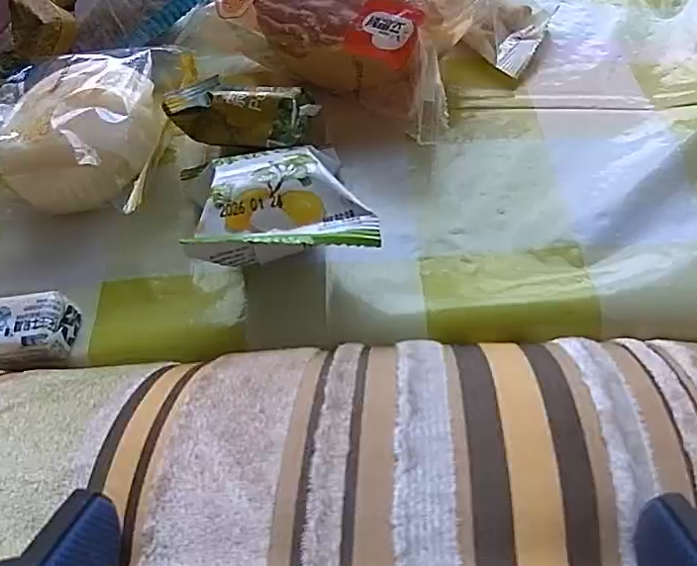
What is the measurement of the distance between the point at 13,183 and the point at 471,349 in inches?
7.05

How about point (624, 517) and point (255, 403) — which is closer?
point (624, 517)

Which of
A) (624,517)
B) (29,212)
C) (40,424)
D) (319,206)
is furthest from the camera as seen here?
(29,212)

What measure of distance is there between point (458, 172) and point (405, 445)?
12.8 cm

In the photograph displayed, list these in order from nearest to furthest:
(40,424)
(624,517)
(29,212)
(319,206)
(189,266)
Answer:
1. (624,517)
2. (40,424)
3. (319,206)
4. (189,266)
5. (29,212)

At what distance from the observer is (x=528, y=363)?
5.62 inches

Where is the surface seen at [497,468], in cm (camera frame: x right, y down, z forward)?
(2.9, 3.6, 11.4)

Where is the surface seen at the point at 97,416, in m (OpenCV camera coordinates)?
(-0.063, 0.032, 0.140)

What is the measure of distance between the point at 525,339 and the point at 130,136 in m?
0.149

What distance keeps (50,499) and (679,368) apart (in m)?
0.158

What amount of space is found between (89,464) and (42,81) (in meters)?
0.168

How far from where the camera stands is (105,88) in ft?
0.675

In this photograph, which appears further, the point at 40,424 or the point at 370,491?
the point at 40,424

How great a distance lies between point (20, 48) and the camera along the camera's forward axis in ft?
0.759

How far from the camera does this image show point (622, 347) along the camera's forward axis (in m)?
0.156

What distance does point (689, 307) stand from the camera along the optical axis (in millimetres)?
181

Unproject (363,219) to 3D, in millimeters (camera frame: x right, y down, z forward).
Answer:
(4, -19, 181)

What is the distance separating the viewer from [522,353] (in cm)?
14.9

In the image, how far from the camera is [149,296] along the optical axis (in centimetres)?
20.0

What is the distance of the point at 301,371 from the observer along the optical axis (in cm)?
15.1

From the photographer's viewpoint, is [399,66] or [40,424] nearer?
[40,424]

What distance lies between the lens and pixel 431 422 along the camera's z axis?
12.7 cm

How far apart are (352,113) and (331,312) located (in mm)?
95
